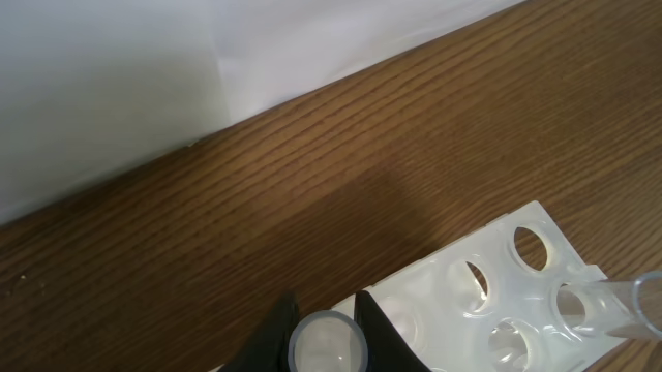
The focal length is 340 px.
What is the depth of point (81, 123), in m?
0.173
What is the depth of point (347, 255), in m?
0.209
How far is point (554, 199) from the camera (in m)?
0.240
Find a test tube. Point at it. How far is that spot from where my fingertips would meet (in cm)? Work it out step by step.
Where the fingertips would meet: at (325, 310), depth ≈ 9.7 cm
Test tube: at (327, 340), depth ≈ 7.2 cm
Ahead = object depth − fingertip depth = 7.2 − 9.7 = -2.5 cm
Right of the fingertips ≈ 0.0 cm
Down from the fingertips ≈ -0.2 cm
Total distance = √(ahead² + right² + down²) = √((-2.5)² + 0.0² + (-0.2)²) = 2.5 cm
